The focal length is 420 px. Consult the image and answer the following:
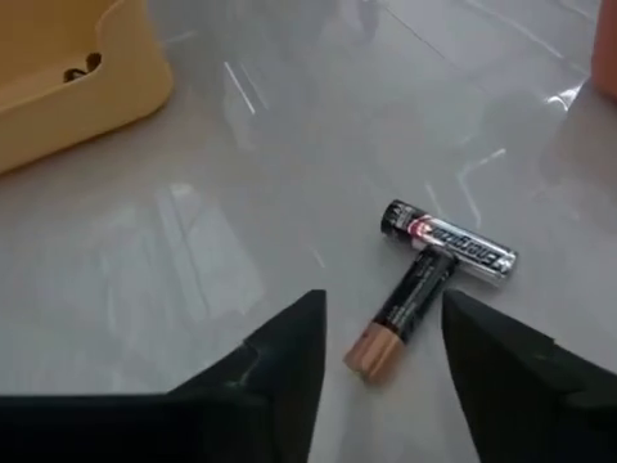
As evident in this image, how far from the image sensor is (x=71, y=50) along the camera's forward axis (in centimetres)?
28.6

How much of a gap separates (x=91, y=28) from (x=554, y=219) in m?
0.293

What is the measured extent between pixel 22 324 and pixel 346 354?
138 millimetres

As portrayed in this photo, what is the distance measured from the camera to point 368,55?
0.236 m

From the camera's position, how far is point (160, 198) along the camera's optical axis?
0.205 meters

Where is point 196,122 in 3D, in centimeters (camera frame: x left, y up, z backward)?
(6.1, 5.9, -23.4)

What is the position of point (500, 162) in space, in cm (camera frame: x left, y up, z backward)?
(-8.2, 2.9, -17.1)

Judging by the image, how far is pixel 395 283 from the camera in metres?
0.151

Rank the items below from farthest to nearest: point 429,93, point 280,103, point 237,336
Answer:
point 280,103 → point 429,93 → point 237,336

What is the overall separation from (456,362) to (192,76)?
236 millimetres

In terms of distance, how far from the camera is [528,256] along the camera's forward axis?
14.4cm

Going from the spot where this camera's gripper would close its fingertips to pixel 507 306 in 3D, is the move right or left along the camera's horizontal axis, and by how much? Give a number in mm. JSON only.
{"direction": "right", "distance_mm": 47}

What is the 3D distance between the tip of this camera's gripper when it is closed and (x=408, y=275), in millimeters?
36

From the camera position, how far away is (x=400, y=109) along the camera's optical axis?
20.4 centimetres

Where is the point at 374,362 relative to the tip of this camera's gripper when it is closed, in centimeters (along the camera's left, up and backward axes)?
(0.0, -2.0, -1.8)

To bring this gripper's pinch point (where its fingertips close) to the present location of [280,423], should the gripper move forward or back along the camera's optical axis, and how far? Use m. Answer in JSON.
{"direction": "back", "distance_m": 0.048}

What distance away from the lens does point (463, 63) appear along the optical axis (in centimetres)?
21.4

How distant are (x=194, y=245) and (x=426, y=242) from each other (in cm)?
9.8

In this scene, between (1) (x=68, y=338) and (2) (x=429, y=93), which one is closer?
(1) (x=68, y=338)

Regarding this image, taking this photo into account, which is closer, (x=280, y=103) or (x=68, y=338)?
(x=68, y=338)

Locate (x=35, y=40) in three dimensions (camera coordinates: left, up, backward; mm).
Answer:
(171, 120, -277)

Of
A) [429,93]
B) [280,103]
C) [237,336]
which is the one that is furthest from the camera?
[280,103]

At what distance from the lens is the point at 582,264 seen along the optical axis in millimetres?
138

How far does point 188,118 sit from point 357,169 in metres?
0.107

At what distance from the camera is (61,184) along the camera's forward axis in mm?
228

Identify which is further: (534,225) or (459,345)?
(534,225)

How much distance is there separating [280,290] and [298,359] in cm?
9.2
